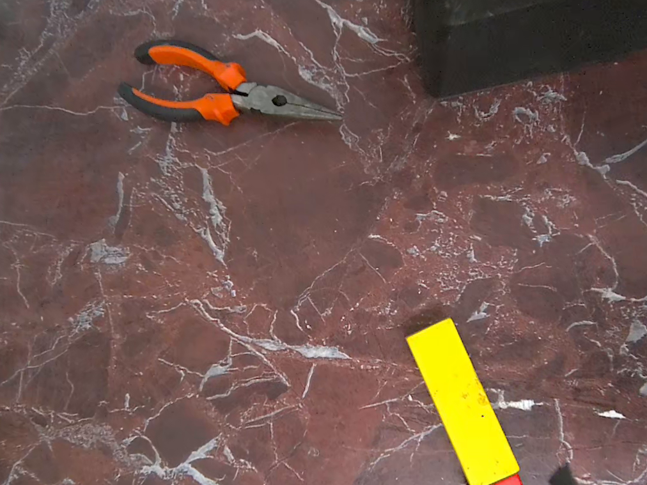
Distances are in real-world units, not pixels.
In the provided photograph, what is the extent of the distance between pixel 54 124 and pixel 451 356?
33.2 cm

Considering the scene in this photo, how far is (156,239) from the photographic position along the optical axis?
0.309 metres

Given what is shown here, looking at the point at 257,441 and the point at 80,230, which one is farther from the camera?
the point at 80,230

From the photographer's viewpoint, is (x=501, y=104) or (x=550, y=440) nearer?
(x=550, y=440)

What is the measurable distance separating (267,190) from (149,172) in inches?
3.58

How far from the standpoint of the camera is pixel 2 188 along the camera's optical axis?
33.4cm

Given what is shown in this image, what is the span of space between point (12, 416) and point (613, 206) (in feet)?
1.408

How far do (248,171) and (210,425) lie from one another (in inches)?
6.50

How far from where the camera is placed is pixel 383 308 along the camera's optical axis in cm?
28.0

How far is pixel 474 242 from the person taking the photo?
11.04 inches

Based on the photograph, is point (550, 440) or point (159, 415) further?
point (159, 415)

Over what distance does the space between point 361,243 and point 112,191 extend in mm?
187

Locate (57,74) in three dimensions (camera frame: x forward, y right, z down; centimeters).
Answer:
(34.5, -20.9, -12.3)

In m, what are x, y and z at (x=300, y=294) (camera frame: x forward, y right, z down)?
(0.289, -0.016, 0.033)

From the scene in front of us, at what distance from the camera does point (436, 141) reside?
11.63 inches

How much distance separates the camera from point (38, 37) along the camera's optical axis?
13.93 inches

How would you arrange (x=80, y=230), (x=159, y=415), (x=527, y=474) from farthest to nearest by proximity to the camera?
(x=80, y=230) → (x=159, y=415) → (x=527, y=474)

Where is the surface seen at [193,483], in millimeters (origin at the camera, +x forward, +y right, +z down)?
(276, -86, 150)

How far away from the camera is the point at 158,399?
0.948 ft

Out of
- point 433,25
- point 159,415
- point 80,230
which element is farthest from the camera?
point 80,230

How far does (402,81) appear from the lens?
1.005 ft

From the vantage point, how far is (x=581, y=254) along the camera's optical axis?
0.271m

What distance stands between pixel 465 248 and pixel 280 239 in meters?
0.123
